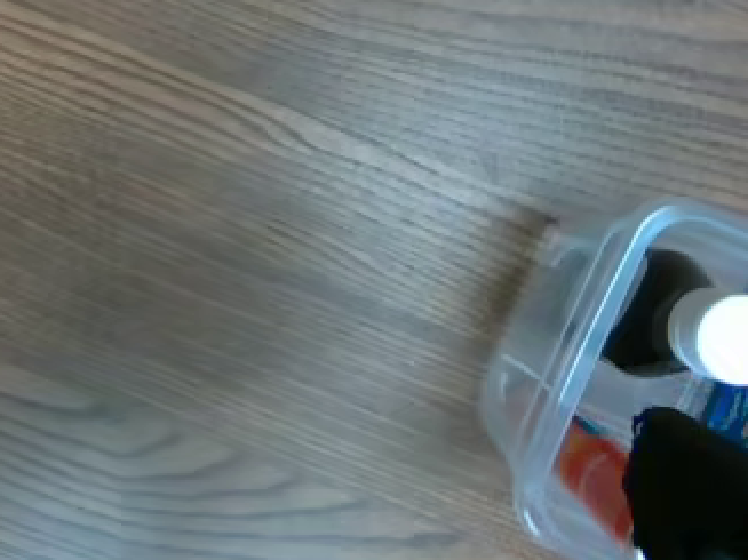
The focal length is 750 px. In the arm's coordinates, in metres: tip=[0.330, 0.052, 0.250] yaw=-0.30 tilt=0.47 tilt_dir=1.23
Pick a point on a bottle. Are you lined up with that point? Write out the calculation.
Bottle: pixel (707, 330)
Going straight down, the gripper lands at: (255, 251)
Gap right in the image ≈ 0.145 m
Gap up in the image ≈ -0.014 m
Image right, in the arm's axes = (cos(yaw), sin(yaw)) = (cos(-0.30), sin(-0.30)) = (0.955, -0.296)
Image up, in the arm's axes = (-sin(yaw), cos(yaw)) = (0.296, 0.955)
Move = gap right × image right + gap up × image up = 0.145 × (0.955, -0.296) + (-0.014) × (0.296, 0.955) = (0.134, -0.056) m
New position = tip + move = (0.330, 0.052) + (0.134, -0.056) = (0.464, -0.004) m
Distance to move = √(0.134² + (-0.056)²) = 0.145 m
Lined up (within 0.02 m)? 0.145 ≥ 0.02, so no
